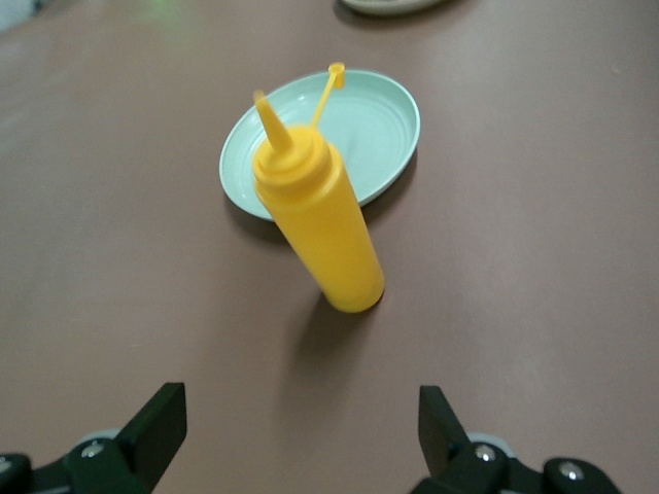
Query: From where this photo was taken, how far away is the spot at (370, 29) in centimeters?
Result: 50.3
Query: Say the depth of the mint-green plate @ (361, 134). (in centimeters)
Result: 38.7
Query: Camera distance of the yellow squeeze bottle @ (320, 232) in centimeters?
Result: 20.4
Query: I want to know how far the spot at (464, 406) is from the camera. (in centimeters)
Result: 24.1
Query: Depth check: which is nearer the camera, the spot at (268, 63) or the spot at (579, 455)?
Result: spot at (579, 455)
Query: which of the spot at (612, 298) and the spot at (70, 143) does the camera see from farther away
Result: spot at (70, 143)
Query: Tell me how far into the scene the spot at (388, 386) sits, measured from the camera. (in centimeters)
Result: 25.8
